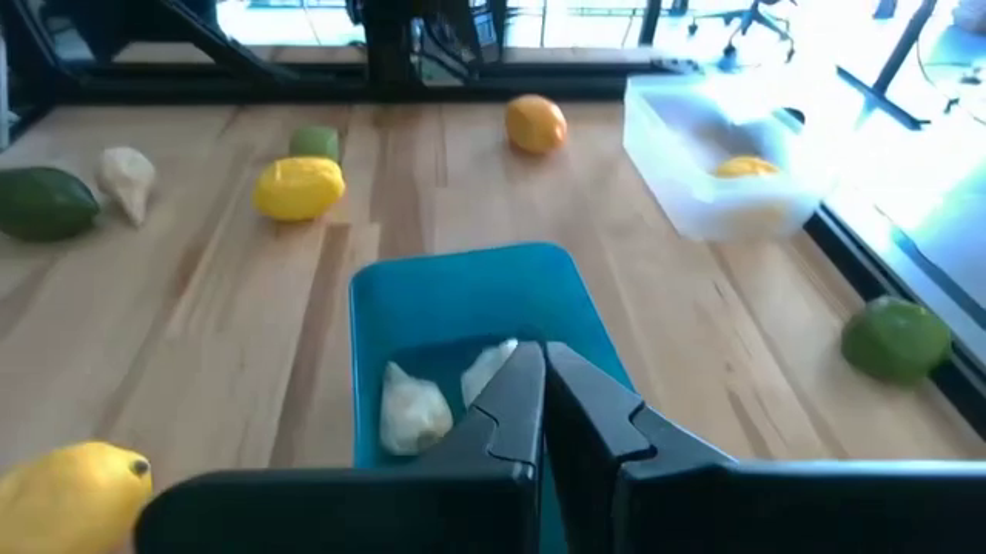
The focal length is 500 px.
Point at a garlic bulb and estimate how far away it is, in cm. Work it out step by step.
Pixel: (416, 413)
Edges: (381, 407), (450, 412)
Size in the image = √((450 - 381)² + (412 - 407)²) = 69 px
True size ≈ 3.5 cm
Distance from the camera = focal length × true size / size in the image = 500 × 3.5 / 69 = 25.4 cm
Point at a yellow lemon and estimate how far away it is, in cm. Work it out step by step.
Pixel: (299, 183)
Edges: (298, 157), (298, 220)
Size in the image = 220 - 157 = 63 px
True size ≈ 4.9 cm
Distance from the camera = focal length × true size / size in the image = 500 × 4.9 / 63 = 38.9 cm
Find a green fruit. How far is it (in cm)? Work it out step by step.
Pixel: (50, 206)
Edges: (50, 168), (50, 240)
Size in the image = 240 - 168 = 72 px
True size ≈ 5.4 cm
Distance from the camera = focal length × true size / size in the image = 500 × 5.4 / 72 = 37.5 cm
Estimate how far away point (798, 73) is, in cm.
300.3
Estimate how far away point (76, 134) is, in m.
0.492
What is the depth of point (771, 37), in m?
3.086
